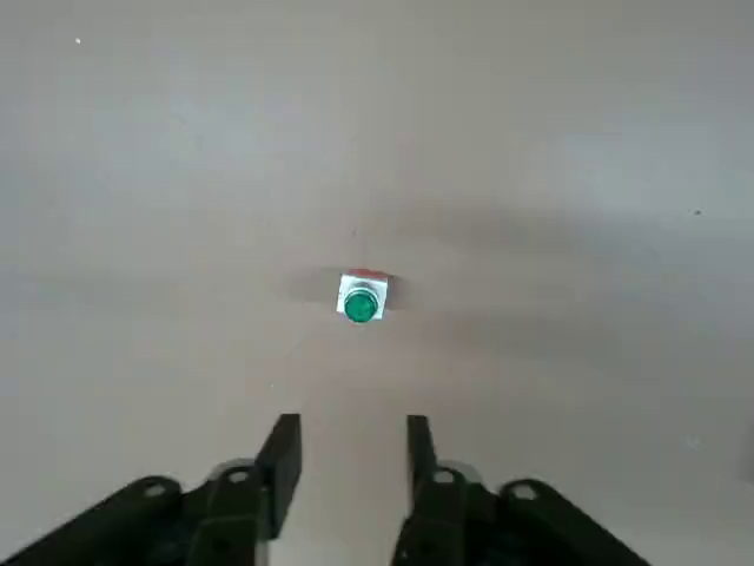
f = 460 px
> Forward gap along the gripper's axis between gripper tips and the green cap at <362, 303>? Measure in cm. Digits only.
18.1
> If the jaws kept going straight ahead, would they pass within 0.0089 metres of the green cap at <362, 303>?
nope
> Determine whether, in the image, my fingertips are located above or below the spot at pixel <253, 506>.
above
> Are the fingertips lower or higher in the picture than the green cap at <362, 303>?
lower
